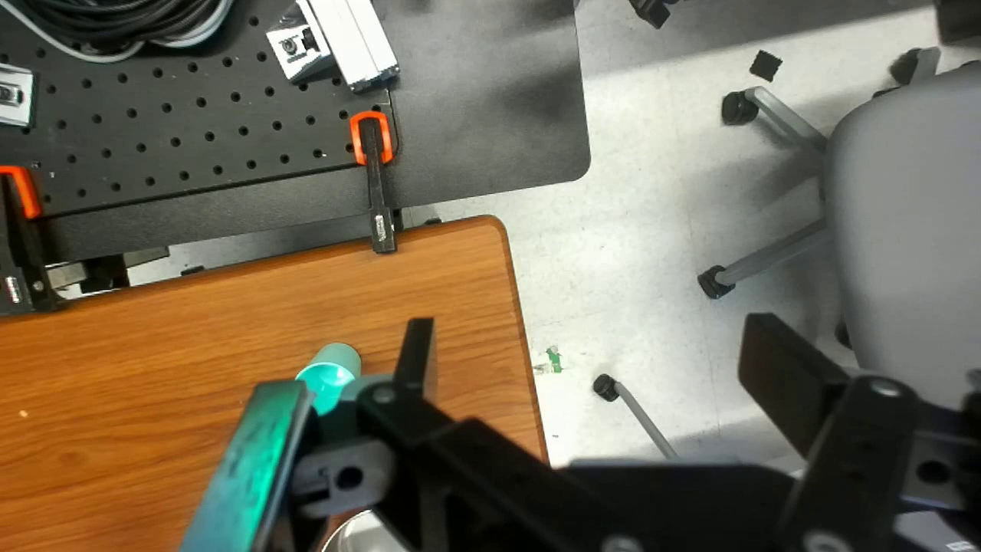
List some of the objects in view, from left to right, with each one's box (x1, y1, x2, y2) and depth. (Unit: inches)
1. black perforated metal plate: [0, 0, 394, 216]; 16.7 in
2. silver metal bracket: [267, 0, 399, 93]; 16.4 in
3. turquoise cup: [296, 343, 361, 415]; 16.5 in
4. black orange clamp: [349, 111, 397, 254]; 16.9 in
5. gray office chair: [698, 48, 981, 408]; 29.6 in

